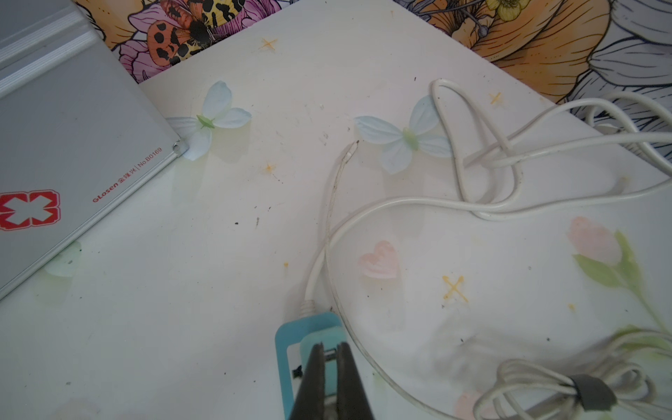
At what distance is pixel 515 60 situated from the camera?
13.50 inches

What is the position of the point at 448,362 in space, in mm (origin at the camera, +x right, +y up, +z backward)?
(94, -105, -186)

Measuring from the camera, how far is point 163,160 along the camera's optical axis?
25.1 cm

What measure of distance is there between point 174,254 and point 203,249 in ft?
0.090

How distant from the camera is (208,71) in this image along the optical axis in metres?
0.311

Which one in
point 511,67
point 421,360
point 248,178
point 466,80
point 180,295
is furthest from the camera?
point 511,67

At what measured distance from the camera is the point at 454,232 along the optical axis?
22.5cm

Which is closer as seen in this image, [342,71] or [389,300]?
[389,300]

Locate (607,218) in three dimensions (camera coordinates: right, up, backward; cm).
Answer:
(27.0, 0.1, -22.8)

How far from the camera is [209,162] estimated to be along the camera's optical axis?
25.8 cm

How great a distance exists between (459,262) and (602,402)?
0.115 meters

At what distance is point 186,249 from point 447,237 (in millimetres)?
247

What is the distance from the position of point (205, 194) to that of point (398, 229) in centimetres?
19.9

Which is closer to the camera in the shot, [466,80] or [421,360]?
[421,360]

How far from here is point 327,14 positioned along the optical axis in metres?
0.355

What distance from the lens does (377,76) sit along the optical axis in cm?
30.5

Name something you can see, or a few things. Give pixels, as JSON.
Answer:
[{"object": "grey tie", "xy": [589, 394]}]

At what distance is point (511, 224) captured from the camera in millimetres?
228
